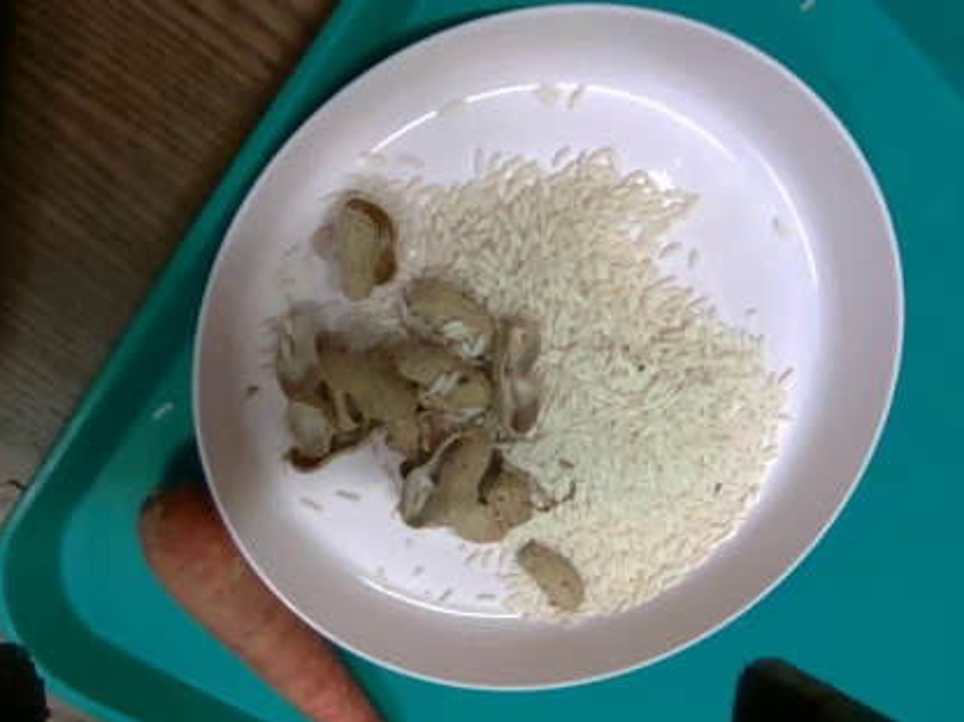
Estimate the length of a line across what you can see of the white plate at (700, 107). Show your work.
True size: about 18.2 cm
Edge pixels: (198, 348), (897, 348)
Size in the image = 897 - 198 = 699 px
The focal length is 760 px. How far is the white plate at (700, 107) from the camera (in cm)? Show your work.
Distance = focal length * true size / size in the image = 760 * 18.2 / 699 = 19.8 cm
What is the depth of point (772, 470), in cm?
22.6
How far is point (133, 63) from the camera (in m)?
0.181
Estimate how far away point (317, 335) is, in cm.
19.9
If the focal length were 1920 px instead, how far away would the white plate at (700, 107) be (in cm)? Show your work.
Distance = focal length * true size / size in the image = 1920 * 18.2 / 699 = 50.0 cm
